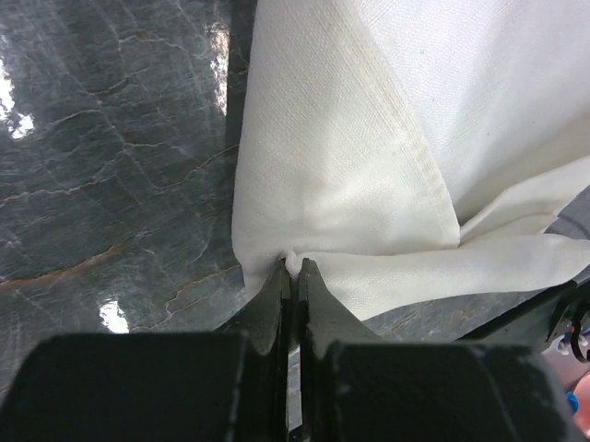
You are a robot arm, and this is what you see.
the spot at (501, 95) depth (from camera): 179 mm
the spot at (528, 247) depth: 213 mm
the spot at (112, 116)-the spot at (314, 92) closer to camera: the spot at (112, 116)
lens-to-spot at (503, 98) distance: 181 mm
